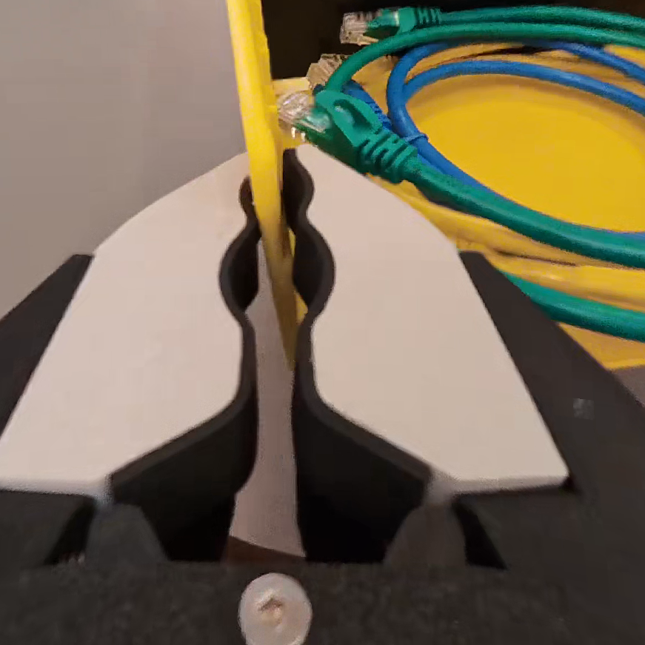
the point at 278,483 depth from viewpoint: 211 mm.
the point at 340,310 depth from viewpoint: 86 mm.
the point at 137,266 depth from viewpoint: 90 mm.
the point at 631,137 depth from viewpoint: 229 mm.
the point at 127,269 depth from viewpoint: 90 mm.
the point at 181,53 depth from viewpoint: 287 mm.
